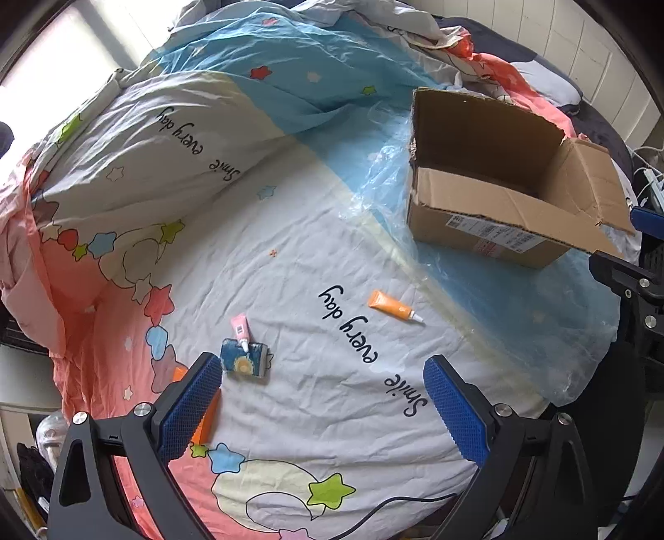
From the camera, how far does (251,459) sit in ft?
0.971

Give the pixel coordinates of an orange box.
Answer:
(206, 420)

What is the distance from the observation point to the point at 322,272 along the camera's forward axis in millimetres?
360

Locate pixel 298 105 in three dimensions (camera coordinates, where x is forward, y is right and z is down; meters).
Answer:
(0.376, -0.043, -0.319)

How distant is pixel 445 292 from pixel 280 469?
13.18 inches

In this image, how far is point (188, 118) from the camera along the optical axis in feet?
1.019

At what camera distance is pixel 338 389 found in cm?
30.8

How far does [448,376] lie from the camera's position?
0.091 metres

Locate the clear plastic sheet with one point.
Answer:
[519, 316]

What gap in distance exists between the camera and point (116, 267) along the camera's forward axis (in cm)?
41.6

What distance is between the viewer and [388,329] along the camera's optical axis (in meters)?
0.320

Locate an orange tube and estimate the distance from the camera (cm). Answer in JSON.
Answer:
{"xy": [392, 306], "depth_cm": 32.1}

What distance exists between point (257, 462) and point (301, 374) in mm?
153

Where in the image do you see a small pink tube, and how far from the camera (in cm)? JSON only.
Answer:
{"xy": [241, 328], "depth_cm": 33.9}

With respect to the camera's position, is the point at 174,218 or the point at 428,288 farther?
the point at 174,218

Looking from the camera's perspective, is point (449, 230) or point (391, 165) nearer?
point (449, 230)

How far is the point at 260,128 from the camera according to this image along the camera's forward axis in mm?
376

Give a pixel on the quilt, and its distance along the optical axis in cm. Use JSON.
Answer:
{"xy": [137, 166], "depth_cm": 30.9}

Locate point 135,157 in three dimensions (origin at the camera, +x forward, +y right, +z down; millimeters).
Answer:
(299, -309, -210)

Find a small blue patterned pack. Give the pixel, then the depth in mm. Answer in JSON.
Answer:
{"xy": [245, 359], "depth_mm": 320}

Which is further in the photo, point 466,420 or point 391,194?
point 391,194

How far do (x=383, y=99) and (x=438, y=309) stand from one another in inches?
17.06

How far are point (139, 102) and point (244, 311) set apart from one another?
43.3cm
